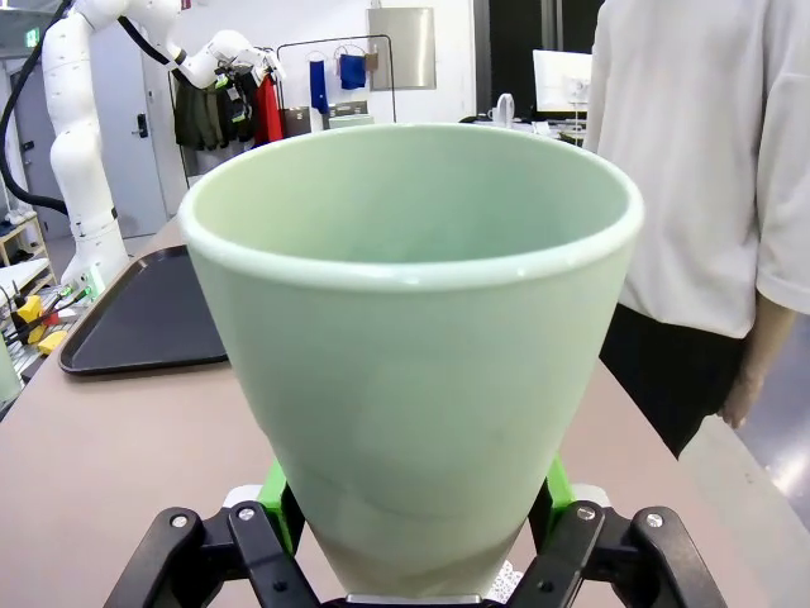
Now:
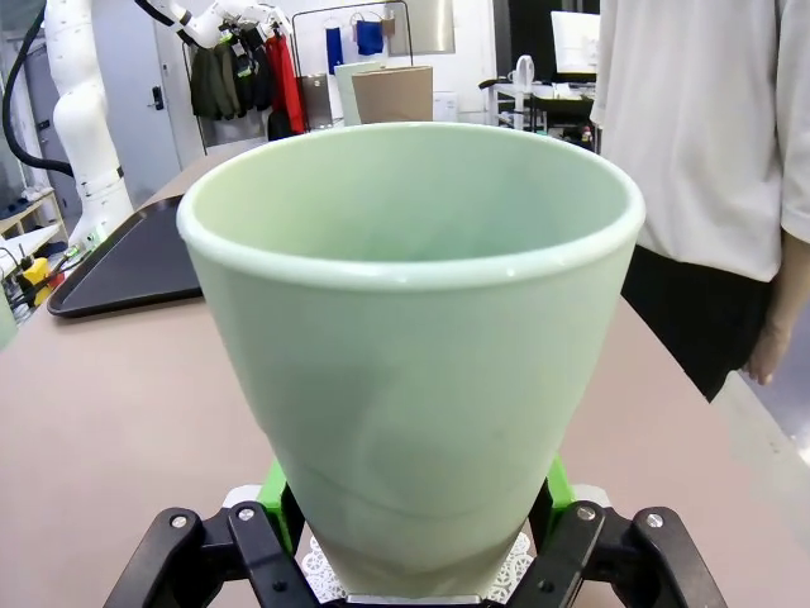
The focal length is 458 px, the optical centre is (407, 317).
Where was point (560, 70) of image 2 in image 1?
[540, 108]
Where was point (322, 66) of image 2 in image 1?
[304, 99]
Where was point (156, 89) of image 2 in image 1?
[141, 116]
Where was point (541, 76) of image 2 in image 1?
[520, 113]
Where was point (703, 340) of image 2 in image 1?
[680, 391]
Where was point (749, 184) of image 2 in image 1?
[728, 247]
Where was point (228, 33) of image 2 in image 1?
[224, 78]
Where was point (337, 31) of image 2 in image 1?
[321, 64]
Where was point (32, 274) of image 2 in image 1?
[26, 312]
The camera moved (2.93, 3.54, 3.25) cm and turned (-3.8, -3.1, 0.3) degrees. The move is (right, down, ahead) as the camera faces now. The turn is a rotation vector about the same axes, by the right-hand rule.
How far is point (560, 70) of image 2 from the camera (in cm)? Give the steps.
Same point in image 1: (540, 108)
Lens distortion: too large to triangulate
Depth by eye: about 255.4 cm
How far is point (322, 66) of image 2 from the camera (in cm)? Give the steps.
Same point in image 1: (304, 99)
Lens distortion: too large to triangulate
Depth by eye: about 365.4 cm
